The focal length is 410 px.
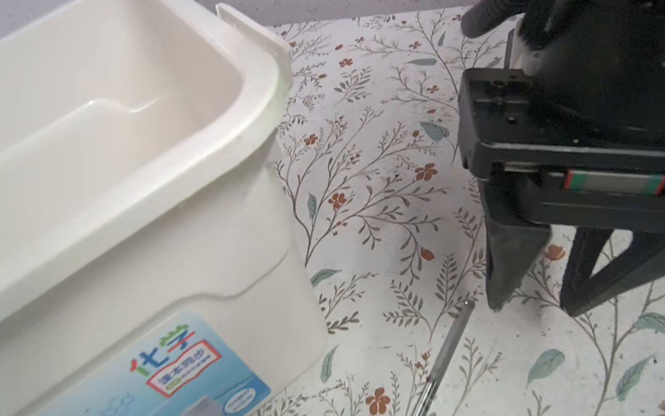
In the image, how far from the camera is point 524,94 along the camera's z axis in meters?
0.157

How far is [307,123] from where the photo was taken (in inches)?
17.10

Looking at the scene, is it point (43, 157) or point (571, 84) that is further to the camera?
point (43, 157)

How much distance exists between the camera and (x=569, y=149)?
0.422ft

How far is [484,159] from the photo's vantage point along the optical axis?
0.442ft

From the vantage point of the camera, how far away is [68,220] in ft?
0.384

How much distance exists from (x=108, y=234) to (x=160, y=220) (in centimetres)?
1.9

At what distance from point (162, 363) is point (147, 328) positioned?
22 mm

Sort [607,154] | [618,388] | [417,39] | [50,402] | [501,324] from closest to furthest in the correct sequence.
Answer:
[607,154], [50,402], [618,388], [501,324], [417,39]

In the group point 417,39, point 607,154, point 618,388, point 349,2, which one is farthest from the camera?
point 349,2

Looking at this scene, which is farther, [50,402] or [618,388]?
[618,388]

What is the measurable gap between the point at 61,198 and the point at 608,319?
374mm

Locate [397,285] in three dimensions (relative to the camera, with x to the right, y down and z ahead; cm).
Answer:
(4.4, 5.0, 27.7)

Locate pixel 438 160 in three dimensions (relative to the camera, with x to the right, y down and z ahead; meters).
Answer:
(0.087, -0.035, 0.345)

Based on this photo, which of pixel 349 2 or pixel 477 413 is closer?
pixel 477 413

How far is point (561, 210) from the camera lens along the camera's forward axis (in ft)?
0.456

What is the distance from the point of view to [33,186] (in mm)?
304

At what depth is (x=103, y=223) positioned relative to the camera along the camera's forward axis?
0.115 meters

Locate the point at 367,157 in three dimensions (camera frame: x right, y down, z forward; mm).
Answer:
(31, -41, 373)

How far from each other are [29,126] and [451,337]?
0.308 metres

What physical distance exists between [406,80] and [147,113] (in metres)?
0.249

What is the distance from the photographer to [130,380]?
16.5cm

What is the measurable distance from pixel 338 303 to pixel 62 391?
167 mm
